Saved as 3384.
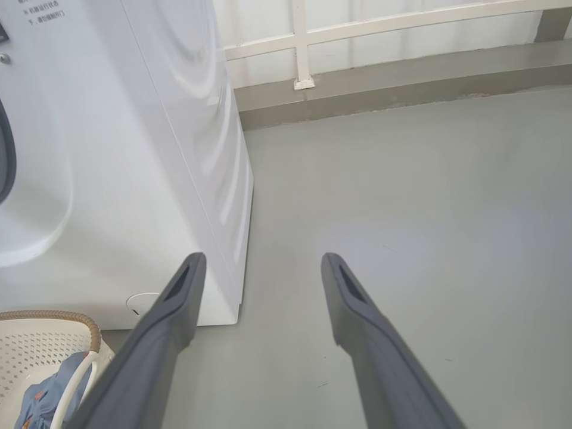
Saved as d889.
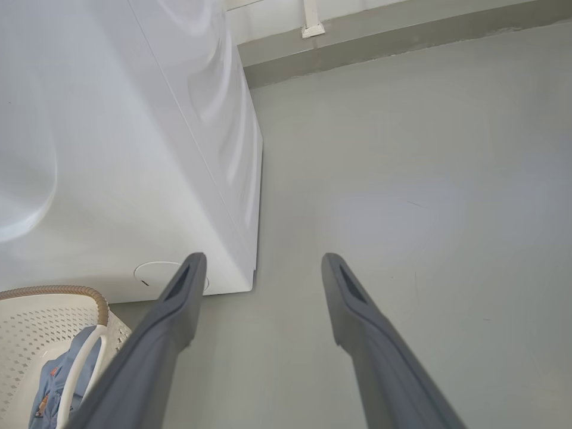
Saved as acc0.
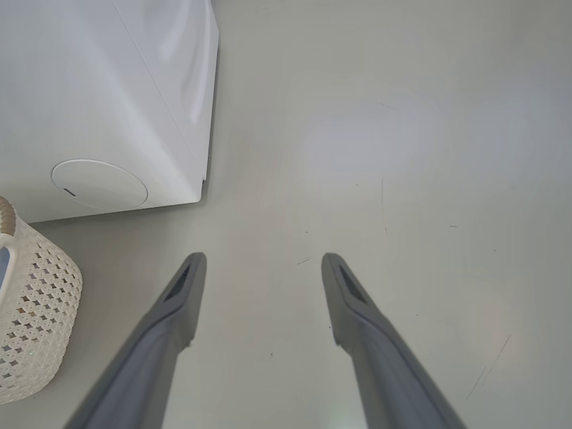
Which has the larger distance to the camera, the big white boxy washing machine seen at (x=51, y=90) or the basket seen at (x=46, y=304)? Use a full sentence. Of the big white boxy washing machine seen at (x=51, y=90) and the basket seen at (x=46, y=304), the more distant from the viewpoint is the basket.
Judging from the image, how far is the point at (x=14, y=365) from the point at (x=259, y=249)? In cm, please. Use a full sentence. The distance of the point at (x=14, y=365) from the point at (x=259, y=249) is about 28.1 centimeters.
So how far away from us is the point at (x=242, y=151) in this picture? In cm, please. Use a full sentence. The camera is separated from the point at (x=242, y=151) by 43.8 centimeters.
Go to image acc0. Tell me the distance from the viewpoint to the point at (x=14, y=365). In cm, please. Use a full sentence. The distance from the camera to the point at (x=14, y=365) is 25.5 centimeters.
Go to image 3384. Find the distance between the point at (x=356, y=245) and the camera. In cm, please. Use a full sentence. The image puts the point at (x=356, y=245) at a depth of 56.6 centimeters.
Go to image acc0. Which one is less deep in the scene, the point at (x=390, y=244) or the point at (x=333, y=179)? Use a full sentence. In the depth comparison of the point at (x=390, y=244) and the point at (x=333, y=179), the closer one is the point at (x=390, y=244).
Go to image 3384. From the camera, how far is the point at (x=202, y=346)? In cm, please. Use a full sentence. The image puts the point at (x=202, y=346) at a depth of 45.8 centimeters.
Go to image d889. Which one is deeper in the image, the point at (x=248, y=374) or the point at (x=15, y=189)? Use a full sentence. Depth comparison of the point at (x=15, y=189) and the point at (x=248, y=374): the farther is the point at (x=248, y=374).
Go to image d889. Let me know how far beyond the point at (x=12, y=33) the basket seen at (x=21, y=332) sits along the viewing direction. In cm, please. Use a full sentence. The difference in camera distance, the basket seen at (x=21, y=332) minus the point at (x=12, y=33), is 26.9 centimeters.
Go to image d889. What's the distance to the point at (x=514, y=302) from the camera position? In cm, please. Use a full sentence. The camera sees the point at (x=514, y=302) at a depth of 37.2 centimeters.
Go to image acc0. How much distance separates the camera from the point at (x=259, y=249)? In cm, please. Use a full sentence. Looking through the camera, the point at (x=259, y=249) is about 35.5 centimeters away.
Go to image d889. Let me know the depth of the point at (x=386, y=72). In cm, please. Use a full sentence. From where the picture was taken, the point at (x=386, y=72) is about 78.9 centimeters away.
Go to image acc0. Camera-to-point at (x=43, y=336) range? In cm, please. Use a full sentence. Measured from the camera, the point at (x=43, y=336) is 28.9 centimeters away.
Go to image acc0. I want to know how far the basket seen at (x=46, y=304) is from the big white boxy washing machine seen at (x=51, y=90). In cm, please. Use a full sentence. The direct distance between the basket seen at (x=46, y=304) and the big white boxy washing machine seen at (x=51, y=90) works out to 23.5 centimeters.
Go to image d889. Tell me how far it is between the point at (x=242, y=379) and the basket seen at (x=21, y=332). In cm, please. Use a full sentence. The point at (x=242, y=379) and the basket seen at (x=21, y=332) are 38.7 centimeters apart.
